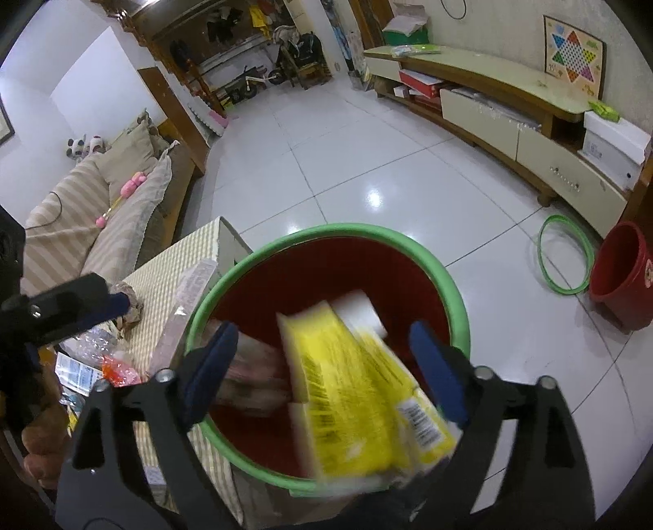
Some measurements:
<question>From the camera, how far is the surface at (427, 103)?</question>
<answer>Approximately 44.0 inches.</answer>
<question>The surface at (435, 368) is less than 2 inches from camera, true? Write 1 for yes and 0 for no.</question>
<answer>0</answer>
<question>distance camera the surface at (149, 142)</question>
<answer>Approximately 50.1 inches.</answer>
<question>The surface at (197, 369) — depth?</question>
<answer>Approximately 2.8 inches.</answer>
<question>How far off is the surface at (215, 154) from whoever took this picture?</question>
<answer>Approximately 81.8 inches.</answer>
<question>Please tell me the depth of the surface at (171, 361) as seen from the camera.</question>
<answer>Approximately 7.2 inches.</answer>
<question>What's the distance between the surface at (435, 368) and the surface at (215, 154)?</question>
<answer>Approximately 97.4 inches.</answer>
